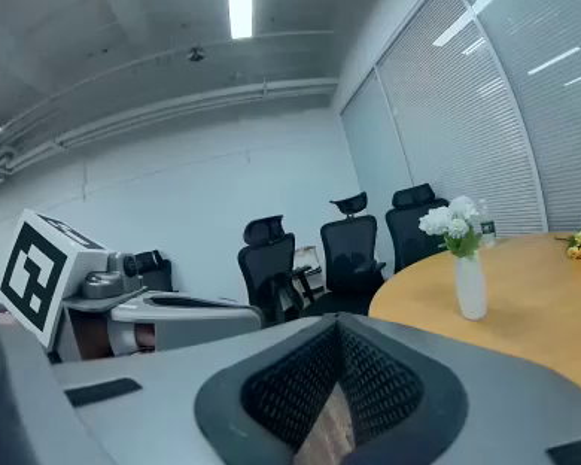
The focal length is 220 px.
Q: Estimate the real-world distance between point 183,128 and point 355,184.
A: 8.6ft.
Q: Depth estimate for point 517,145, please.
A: 2.5ft.
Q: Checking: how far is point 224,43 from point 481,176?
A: 10.8ft.
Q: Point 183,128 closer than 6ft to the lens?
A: No.
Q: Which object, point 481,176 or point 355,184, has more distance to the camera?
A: Point 355,184.
